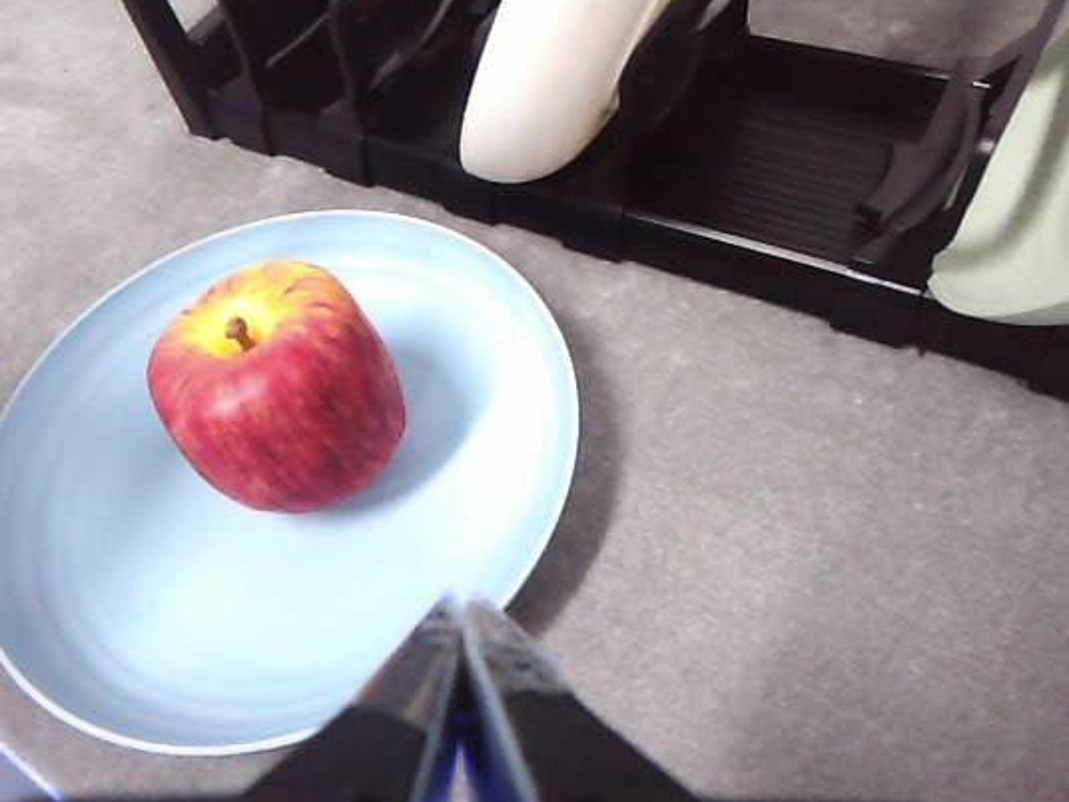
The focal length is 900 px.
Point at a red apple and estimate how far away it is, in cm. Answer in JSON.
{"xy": [280, 386], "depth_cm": 24.0}
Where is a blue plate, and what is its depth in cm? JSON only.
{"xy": [108, 575], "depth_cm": 28.9}
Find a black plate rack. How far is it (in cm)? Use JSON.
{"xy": [766, 194], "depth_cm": 32.8}
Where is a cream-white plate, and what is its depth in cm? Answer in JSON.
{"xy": [557, 66], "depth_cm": 23.2}
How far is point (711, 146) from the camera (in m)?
0.346
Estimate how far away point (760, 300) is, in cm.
30.9
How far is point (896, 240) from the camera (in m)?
0.277
